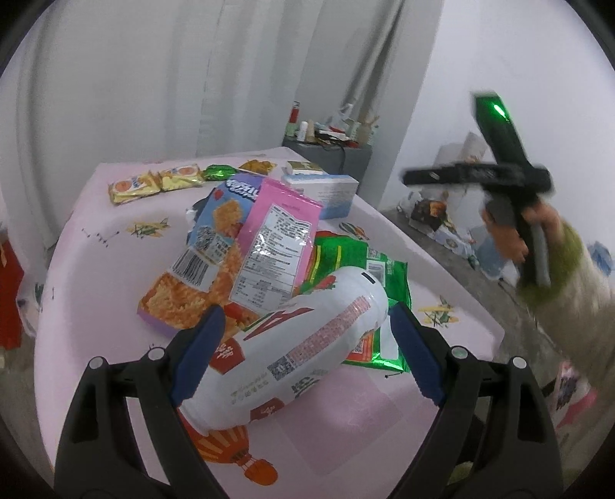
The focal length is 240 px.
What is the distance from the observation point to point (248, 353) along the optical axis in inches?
5.06

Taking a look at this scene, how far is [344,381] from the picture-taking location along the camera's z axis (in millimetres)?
182

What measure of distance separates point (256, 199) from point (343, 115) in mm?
1303

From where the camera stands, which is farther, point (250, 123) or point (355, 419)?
point (250, 123)

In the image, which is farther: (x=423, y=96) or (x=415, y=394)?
(x=423, y=96)

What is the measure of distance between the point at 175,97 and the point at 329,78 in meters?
0.88

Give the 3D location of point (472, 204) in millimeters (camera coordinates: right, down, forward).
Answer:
(1199, -301, 1433)

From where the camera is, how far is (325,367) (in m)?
0.14

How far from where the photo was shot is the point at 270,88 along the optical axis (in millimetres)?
882

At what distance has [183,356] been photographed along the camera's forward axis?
6.9 cm

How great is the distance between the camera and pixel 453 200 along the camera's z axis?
1.45 metres

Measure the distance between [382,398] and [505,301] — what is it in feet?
5.04

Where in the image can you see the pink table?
[96,245]

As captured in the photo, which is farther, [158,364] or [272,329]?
[272,329]

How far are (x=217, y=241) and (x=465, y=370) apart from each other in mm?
204

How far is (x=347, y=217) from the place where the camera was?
417 mm

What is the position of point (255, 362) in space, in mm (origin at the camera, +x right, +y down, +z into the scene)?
(-32, 70, 126)

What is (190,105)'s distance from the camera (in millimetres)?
720
